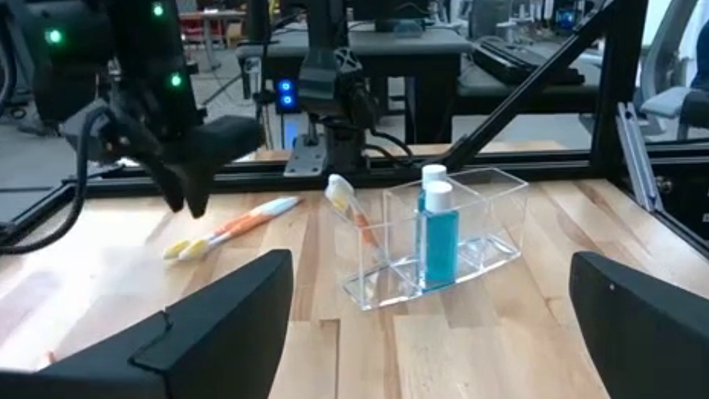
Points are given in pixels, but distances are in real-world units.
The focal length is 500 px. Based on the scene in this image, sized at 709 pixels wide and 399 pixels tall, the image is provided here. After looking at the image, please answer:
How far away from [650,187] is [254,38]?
743 mm

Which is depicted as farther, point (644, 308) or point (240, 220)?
point (240, 220)

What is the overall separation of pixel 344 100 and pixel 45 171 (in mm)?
3267

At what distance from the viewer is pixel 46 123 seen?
384.2 cm

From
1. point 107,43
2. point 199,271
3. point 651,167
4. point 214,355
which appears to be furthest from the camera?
point 651,167

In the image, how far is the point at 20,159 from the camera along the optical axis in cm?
347.3

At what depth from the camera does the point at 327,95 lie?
0.608 m

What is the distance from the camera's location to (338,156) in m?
0.667

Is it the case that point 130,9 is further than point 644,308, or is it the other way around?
point 130,9

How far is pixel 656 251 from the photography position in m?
0.481

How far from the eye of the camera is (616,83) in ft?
1.993

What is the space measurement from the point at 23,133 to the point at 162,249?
426.6 centimetres

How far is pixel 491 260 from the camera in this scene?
0.477 meters

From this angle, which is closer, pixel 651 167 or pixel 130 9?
pixel 130 9

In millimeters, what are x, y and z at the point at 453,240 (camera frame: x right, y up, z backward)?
(84, -35, -417)

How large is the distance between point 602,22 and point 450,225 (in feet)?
1.211

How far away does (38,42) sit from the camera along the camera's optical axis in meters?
0.352

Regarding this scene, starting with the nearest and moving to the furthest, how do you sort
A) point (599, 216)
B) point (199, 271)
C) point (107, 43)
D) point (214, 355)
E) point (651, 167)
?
point (214, 355)
point (107, 43)
point (199, 271)
point (599, 216)
point (651, 167)

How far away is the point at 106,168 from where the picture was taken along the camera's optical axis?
2.364 feet

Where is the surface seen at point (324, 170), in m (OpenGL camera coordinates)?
(-0.039, 0.040, -0.673)

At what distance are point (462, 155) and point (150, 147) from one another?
0.391 metres

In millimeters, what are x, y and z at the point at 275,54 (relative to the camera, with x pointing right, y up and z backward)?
(-147, 276, -940)

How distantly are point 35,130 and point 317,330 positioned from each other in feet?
14.421
